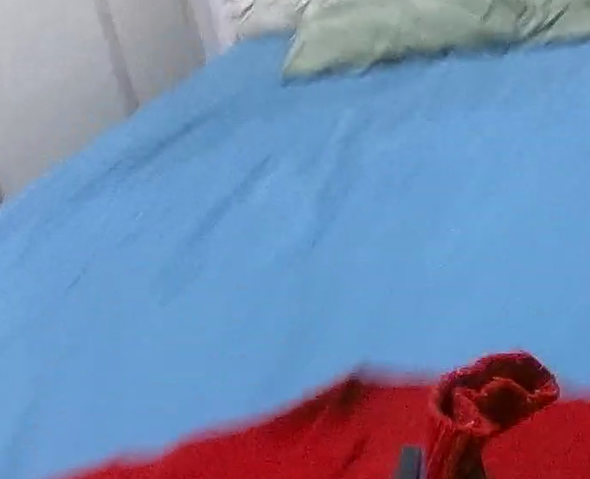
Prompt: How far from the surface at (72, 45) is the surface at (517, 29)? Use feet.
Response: 3 feet.

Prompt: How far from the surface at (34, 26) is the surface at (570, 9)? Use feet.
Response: 3 feet.

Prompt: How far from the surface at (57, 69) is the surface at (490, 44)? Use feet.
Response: 3 feet.

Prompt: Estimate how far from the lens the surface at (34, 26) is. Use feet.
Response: 4 feet.

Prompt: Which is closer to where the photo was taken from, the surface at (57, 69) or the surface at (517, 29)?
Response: The surface at (517, 29).

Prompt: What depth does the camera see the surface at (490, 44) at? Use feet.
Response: 3 feet.

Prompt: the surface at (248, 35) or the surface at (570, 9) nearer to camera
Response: The surface at (570, 9).

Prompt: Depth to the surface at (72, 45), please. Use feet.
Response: 4 feet.

